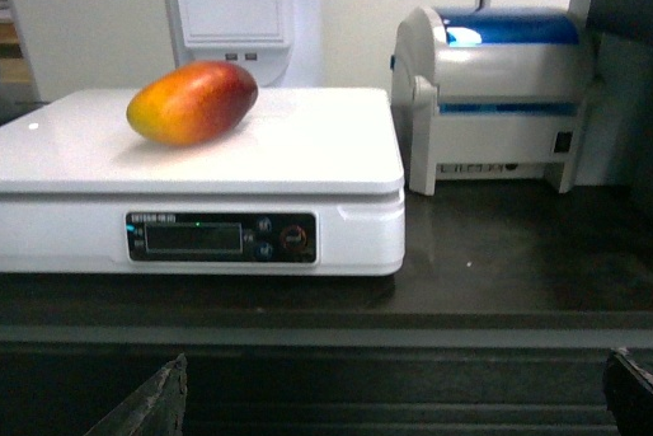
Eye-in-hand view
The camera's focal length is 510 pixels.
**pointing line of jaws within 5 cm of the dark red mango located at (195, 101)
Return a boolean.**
False

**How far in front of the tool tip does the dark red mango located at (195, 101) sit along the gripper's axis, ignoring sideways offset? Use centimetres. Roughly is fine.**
31

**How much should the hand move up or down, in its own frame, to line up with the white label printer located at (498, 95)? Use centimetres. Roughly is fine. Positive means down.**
4

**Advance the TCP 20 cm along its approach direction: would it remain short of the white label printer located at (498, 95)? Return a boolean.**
True

